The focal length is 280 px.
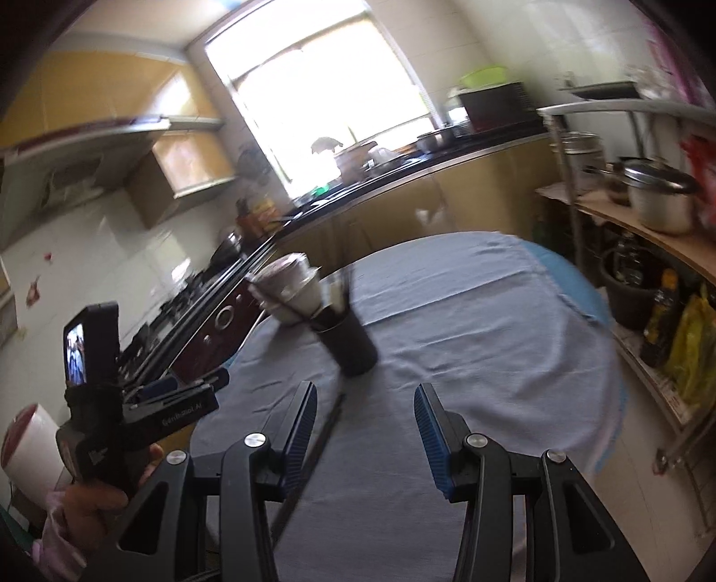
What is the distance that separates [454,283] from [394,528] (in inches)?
17.44

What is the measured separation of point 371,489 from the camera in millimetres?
270

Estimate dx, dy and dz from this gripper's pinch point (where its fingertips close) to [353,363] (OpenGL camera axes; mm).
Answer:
(-16, -39, -305)

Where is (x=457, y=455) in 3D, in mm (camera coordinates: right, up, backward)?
(29, -43, -73)

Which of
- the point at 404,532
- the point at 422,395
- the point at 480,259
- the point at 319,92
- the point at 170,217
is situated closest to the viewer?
the point at 422,395

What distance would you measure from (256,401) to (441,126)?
1.87 metres

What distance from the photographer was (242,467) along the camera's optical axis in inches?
2.52

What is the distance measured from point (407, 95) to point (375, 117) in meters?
0.28

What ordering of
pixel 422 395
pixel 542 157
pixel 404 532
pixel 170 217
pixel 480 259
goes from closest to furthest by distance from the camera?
pixel 422 395, pixel 404 532, pixel 480 259, pixel 542 157, pixel 170 217

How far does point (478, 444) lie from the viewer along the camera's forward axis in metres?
0.07

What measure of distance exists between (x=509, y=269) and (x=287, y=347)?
0.52m

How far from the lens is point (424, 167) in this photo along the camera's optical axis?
3.706 feet

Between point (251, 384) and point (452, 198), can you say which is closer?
point (251, 384)

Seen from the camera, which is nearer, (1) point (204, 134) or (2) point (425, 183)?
(2) point (425, 183)

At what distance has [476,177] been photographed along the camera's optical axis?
3.664 ft

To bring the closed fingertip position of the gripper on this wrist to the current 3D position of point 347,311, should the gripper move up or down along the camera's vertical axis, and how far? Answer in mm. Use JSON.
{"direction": "up", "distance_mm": 42}

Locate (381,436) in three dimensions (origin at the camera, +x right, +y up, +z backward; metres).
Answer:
(0.025, -0.154, -0.327)

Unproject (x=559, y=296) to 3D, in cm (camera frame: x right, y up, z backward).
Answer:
(30.6, 3.0, -34.8)

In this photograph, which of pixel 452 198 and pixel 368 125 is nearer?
pixel 452 198

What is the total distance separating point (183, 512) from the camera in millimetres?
46

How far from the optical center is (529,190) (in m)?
1.10

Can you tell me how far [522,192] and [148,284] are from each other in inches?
76.86

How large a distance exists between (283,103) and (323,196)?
782 mm

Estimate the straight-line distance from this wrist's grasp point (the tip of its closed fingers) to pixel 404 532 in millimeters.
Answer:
202

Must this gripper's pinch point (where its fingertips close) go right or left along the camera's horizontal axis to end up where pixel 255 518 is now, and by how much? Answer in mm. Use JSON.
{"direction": "left", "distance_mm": 26}

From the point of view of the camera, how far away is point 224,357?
0.79 meters

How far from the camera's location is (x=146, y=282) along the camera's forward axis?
1077 millimetres
